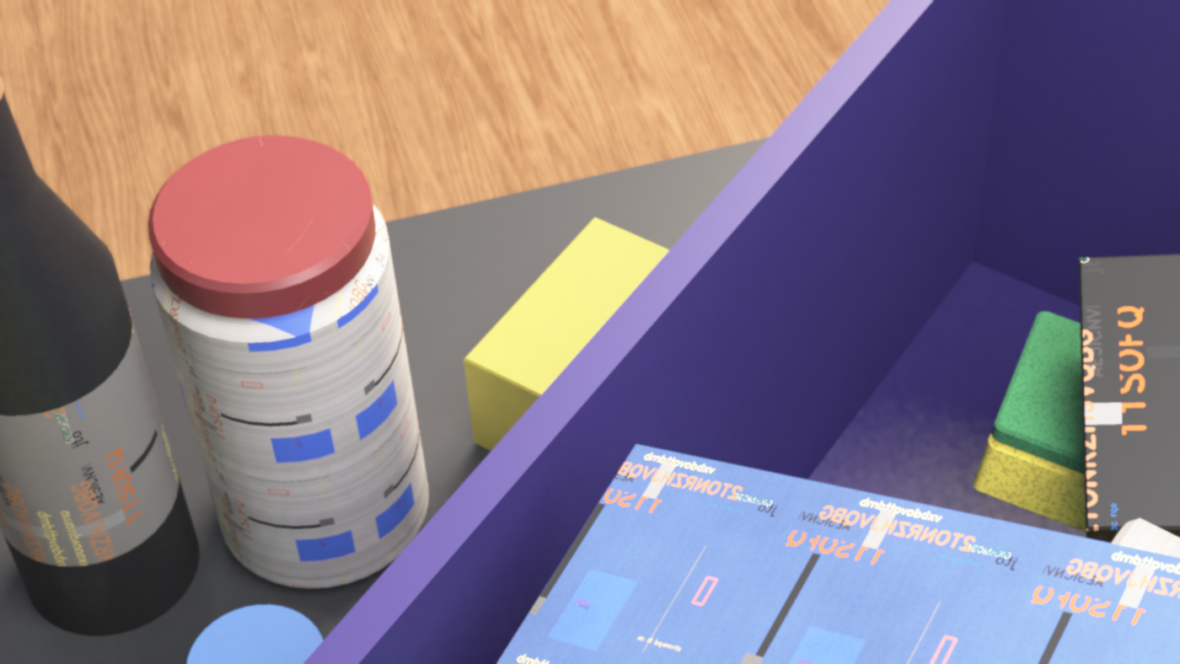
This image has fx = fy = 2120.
(1) From where this photo was taken, how far away is the point at x=750, y=132? Tell me briefly.
Solution: Roughly 175.2 centimeters from the viewpoint.
(2) From where this photo was taken, how far away is the jar at x=291, y=357? Tell me briefly.
Solution: Roughly 63.1 centimeters from the viewpoint.
(3) From where this photo was taken, how far away is the point at x=727, y=169? Tell me briefly.
Solution: Roughly 85.3 centimeters from the viewpoint.
(4) From where this photo was taken, how far away is the point at x=1155, y=324? Tell me briefly.
Solution: Roughly 59.1 centimeters from the viewpoint.
(5) From where this photo was taken, how far away is the point at x=1013, y=60? Tell me briefly.
Solution: Roughly 73.1 centimeters from the viewpoint.
(6) From where this photo was taken, how far away is the point at x=1007, y=18? Tell me briefly.
Solution: Roughly 72.0 centimeters from the viewpoint.
